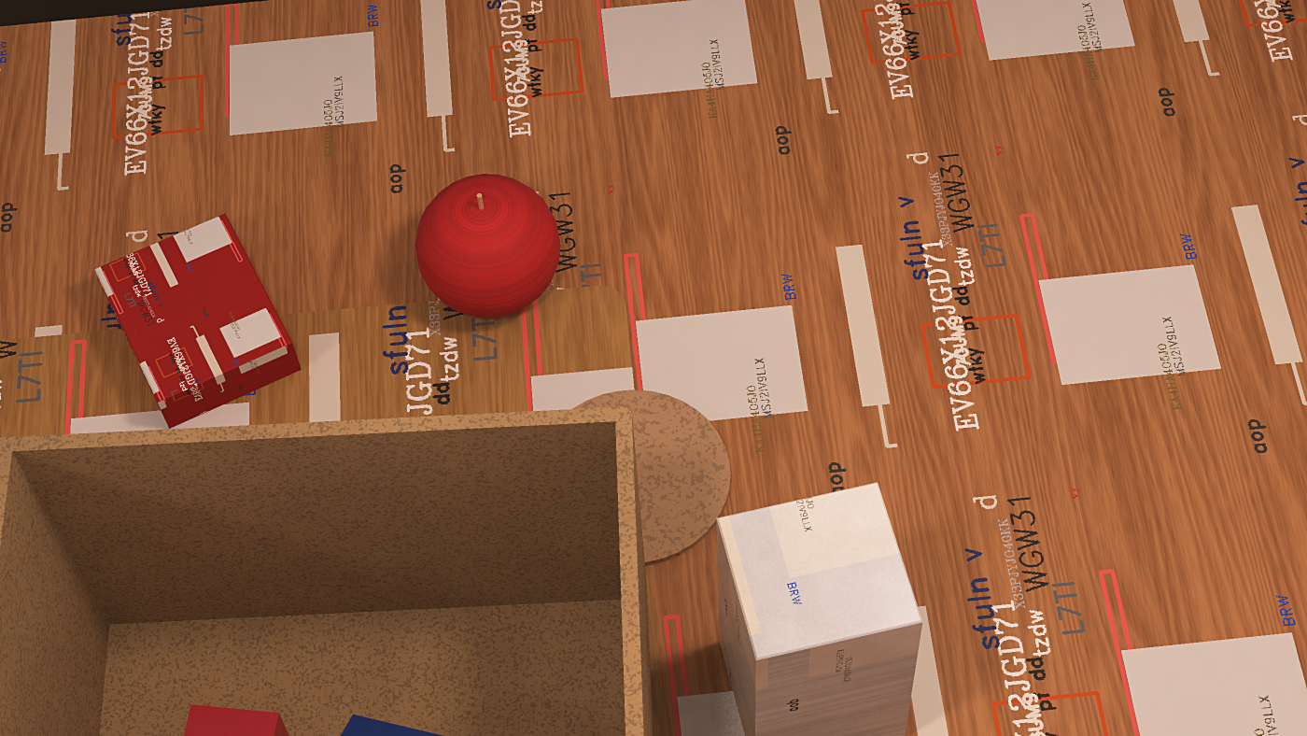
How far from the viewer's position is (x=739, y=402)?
112.4 centimetres

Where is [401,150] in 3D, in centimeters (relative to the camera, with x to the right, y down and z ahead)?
(-13.4, -11.6, 121.2)

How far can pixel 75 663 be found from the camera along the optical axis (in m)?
1.006

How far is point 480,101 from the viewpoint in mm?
1228

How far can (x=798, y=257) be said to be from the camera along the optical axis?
1168 mm

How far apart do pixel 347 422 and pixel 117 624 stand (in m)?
0.214

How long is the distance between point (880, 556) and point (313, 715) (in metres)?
0.282

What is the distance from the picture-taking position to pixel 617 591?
1.060m

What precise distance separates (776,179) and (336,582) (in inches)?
12.83

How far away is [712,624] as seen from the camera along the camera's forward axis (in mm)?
1063

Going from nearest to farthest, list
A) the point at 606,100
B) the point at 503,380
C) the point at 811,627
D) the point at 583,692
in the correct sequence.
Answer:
1. the point at 811,627
2. the point at 583,692
3. the point at 503,380
4. the point at 606,100

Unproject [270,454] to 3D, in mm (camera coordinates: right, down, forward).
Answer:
(-158, 36, 937)

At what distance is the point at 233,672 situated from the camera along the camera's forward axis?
1054mm

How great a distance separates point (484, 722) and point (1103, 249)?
400 millimetres

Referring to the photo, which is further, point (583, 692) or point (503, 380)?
point (503, 380)

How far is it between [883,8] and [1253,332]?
0.904 ft

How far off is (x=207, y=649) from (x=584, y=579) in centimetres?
18.0

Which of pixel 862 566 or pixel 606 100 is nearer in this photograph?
pixel 862 566

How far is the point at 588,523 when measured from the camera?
100.0 centimetres

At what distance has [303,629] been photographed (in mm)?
1065

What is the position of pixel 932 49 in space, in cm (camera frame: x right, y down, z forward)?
(15.2, -17.3, 123.6)

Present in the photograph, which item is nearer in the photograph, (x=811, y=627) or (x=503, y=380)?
(x=811, y=627)

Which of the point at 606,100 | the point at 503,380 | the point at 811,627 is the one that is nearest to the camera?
the point at 811,627
